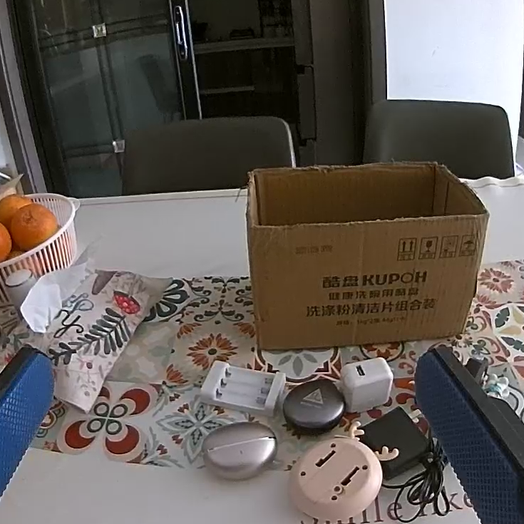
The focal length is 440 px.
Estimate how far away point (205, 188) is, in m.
0.897
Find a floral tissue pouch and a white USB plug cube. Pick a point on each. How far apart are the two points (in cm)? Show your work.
Floral tissue pouch: pixel (98, 319), depth ~ 44.7 cm
White USB plug cube: pixel (367, 381), depth ~ 35.3 cm
Gap across the image ~ 26.4 cm
Depth gap = 44.7 - 35.3 = 9.4 cm
Straight-line distance = sqrt(gap across the image**2 + depth gap**2) = sqrt(26.4**2 + 9.4**2) = 28.0 cm
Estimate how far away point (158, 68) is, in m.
1.649
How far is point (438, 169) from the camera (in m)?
0.478
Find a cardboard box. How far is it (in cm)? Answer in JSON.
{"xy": [359, 254], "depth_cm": 38.2}
